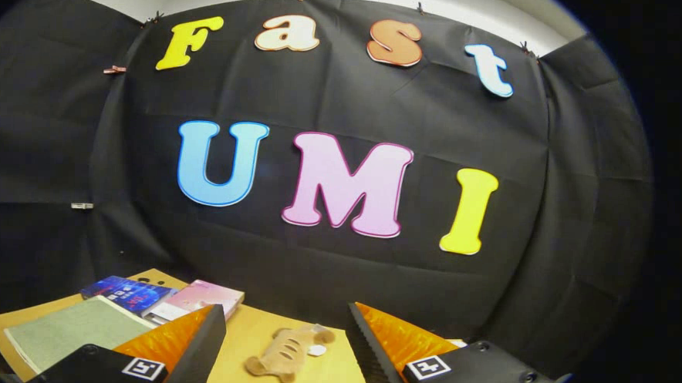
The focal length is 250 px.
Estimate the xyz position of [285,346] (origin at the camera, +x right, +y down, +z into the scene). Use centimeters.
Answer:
(-10.3, 38.7, 44.4)

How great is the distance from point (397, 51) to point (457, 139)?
392 millimetres

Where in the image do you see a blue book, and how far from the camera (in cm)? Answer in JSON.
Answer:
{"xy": [126, 293], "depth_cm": 44.3}

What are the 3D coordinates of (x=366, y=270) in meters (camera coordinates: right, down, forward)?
(0.086, 0.280, 0.753)

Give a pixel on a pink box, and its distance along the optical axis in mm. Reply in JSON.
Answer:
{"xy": [200, 300], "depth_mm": 510}

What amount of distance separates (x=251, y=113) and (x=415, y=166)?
0.551m

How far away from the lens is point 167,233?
775 mm

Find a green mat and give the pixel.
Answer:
[72,330]

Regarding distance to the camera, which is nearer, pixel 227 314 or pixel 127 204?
pixel 227 314

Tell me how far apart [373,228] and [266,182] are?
1.198ft

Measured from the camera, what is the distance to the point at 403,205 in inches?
29.46

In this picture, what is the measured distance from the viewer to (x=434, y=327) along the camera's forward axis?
752mm

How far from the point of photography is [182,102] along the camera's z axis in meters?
0.763

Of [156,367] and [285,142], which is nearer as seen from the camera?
[156,367]

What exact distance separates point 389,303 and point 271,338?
40.0cm

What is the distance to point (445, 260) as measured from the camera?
0.749 meters

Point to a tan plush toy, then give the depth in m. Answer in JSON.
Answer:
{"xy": [285, 354], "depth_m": 0.418}

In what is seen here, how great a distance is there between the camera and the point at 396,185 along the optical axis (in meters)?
0.746

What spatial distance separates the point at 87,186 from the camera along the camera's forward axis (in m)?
0.686

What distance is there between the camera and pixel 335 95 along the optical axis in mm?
745
